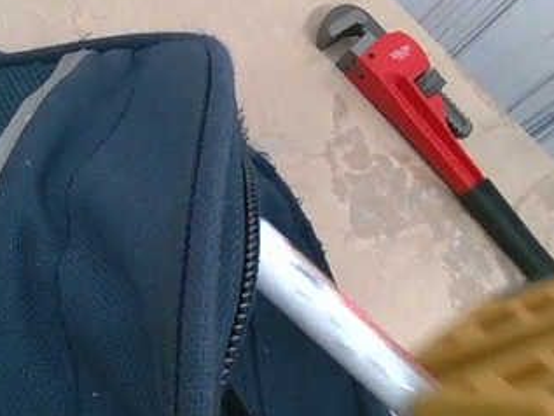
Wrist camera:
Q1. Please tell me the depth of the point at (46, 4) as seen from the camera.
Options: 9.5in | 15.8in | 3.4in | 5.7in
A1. 15.8in

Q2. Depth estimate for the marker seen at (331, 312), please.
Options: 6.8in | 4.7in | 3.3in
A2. 6.8in

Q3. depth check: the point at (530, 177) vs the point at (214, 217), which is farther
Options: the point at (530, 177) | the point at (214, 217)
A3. the point at (530, 177)

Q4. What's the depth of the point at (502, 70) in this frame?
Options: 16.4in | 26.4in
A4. 26.4in

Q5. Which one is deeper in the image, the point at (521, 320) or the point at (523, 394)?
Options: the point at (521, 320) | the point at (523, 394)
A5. the point at (521, 320)

